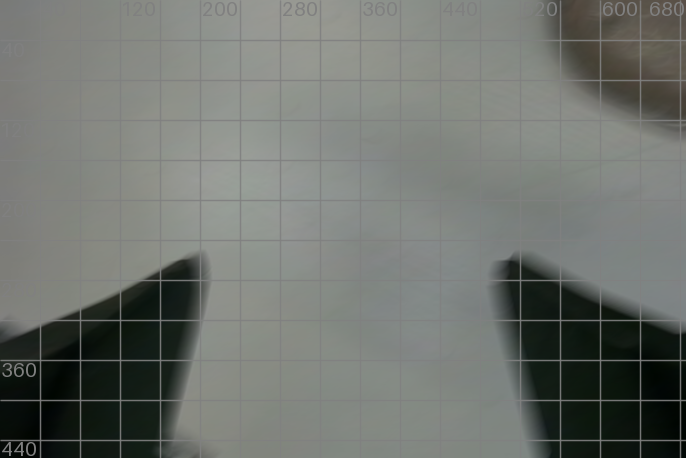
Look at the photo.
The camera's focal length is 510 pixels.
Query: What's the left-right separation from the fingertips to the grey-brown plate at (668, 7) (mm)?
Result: 164 mm right
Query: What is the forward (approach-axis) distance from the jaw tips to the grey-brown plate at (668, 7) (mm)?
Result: around 157 mm
